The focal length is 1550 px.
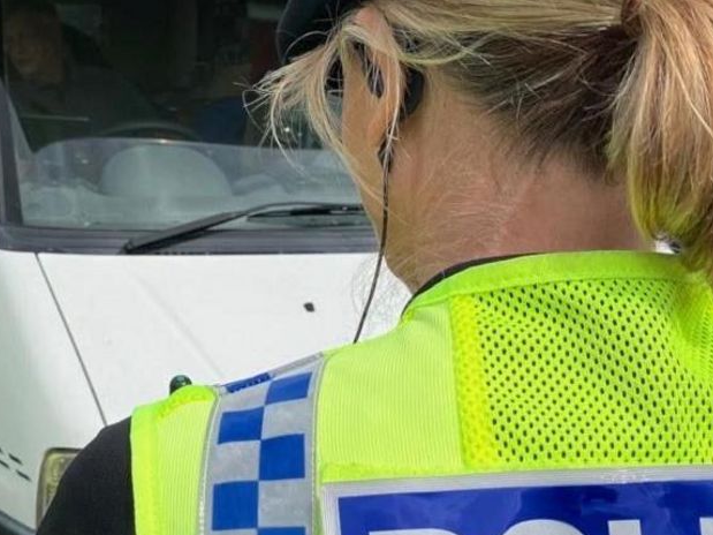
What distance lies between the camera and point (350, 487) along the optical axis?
104 cm

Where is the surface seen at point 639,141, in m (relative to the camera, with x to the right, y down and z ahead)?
(0.20, -0.09, 1.10)

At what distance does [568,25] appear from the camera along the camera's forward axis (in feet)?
3.74

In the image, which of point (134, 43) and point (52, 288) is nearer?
point (52, 288)

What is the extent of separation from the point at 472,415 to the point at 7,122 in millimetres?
3164

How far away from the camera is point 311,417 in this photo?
107 centimetres

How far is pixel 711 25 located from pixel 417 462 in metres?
0.38

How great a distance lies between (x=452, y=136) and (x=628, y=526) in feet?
1.04

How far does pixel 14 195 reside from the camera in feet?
12.9

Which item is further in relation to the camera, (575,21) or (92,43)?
(92,43)

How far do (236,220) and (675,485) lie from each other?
9.67 feet

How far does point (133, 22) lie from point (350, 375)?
3.34 metres

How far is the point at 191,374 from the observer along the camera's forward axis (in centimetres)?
337

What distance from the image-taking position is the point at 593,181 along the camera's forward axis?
1.17 metres

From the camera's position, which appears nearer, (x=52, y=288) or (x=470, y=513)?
(x=470, y=513)

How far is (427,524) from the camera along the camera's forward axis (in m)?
1.05

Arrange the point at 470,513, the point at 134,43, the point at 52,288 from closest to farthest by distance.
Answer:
the point at 470,513, the point at 52,288, the point at 134,43

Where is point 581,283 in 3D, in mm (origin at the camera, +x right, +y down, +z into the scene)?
(159, 11, 1112)

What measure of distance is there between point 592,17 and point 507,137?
107mm

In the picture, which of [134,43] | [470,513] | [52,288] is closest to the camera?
[470,513]

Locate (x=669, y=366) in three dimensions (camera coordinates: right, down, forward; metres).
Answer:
(0.22, 0.07, 1.10)

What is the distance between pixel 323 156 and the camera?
4300 mm

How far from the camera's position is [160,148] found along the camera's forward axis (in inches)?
164
